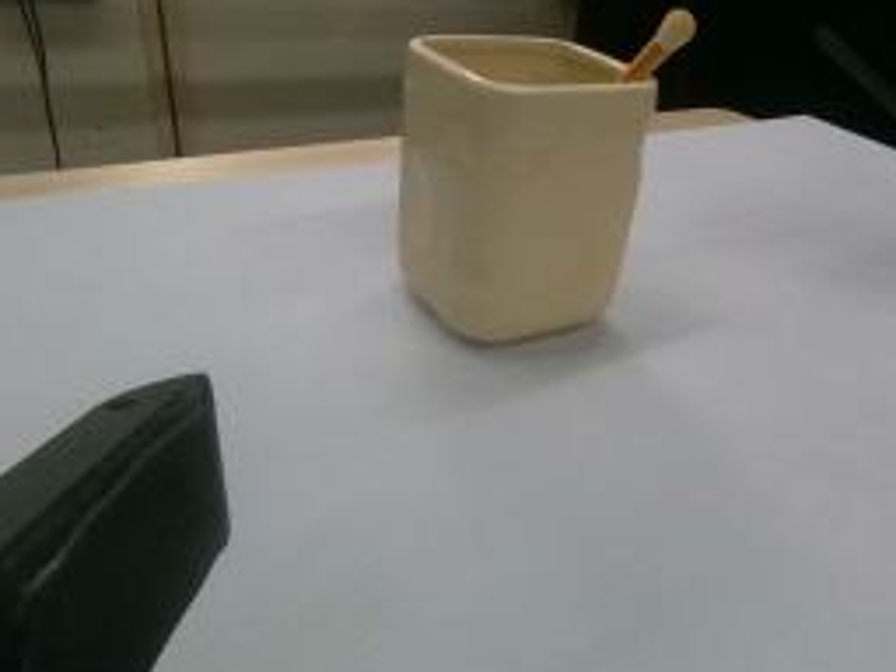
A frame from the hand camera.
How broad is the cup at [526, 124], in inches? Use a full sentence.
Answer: To fit around the cup at [526, 124], the fingers should spread 3.9 inches.
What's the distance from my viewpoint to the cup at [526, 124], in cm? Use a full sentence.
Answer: The camera sees the cup at [526, 124] at a depth of 26.5 centimeters.
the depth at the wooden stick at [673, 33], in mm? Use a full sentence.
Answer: The wooden stick at [673, 33] lies at roughly 281 millimeters from the camera.
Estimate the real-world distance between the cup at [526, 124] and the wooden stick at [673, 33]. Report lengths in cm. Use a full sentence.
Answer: From the cup at [526, 124] to the wooden stick at [673, 33] it is 6.9 centimeters.
